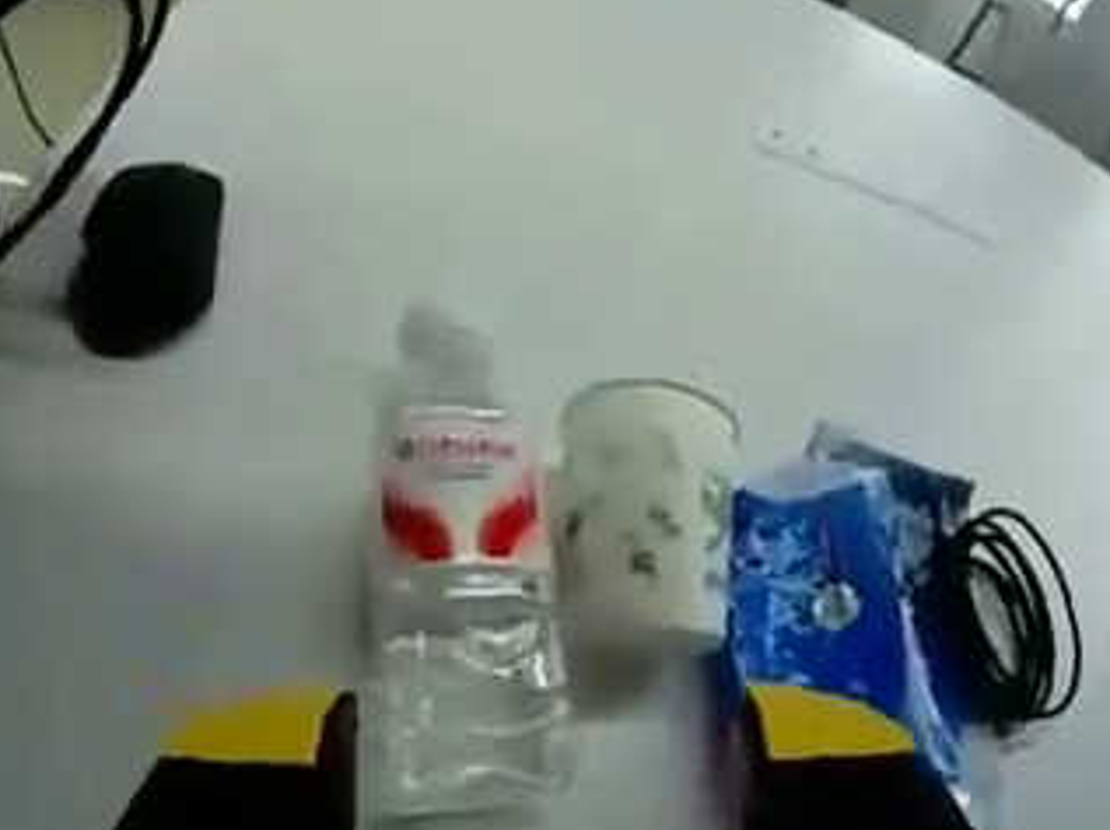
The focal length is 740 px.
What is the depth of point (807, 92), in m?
0.67
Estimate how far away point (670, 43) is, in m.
0.63
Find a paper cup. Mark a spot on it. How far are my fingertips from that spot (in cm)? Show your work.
Where the fingertips would meet: at (530, 658), depth ≈ 12.4 cm
Paper cup: at (649, 446), depth ≈ 23.0 cm
Ahead = object depth − fingertip depth = 23.0 − 12.4 = 10.6 cm
Right of the fingertips ≈ 3.5 cm
Down from the fingertips ≈ -2.7 cm
Distance = √(ahead² + right² + down²) = √(10.6² + 3.5² + (-2.7)²) = 11.5 cm
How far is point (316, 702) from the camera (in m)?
0.10
